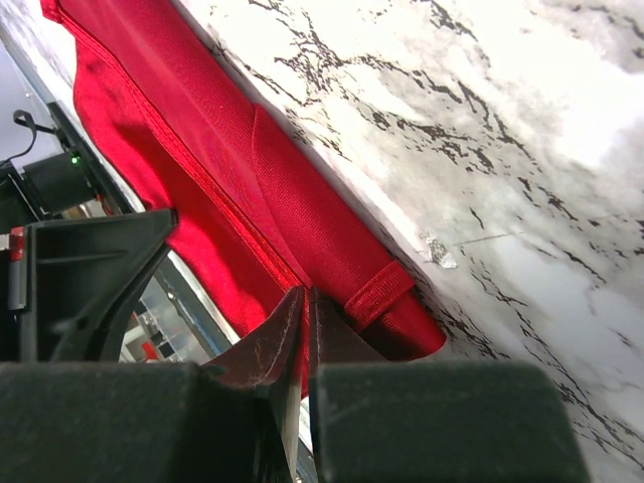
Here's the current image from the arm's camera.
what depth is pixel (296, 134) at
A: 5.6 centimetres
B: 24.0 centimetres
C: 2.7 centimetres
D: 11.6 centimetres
D
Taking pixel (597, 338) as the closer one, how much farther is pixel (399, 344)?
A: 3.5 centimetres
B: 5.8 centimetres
A
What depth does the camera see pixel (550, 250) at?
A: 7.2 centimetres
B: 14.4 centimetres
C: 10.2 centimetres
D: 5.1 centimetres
A
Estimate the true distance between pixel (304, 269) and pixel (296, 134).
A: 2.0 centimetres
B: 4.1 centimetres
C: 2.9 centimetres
B
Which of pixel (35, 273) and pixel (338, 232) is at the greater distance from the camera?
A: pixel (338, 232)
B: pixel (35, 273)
B
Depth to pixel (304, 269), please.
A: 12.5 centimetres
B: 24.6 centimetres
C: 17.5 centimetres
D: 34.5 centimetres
A
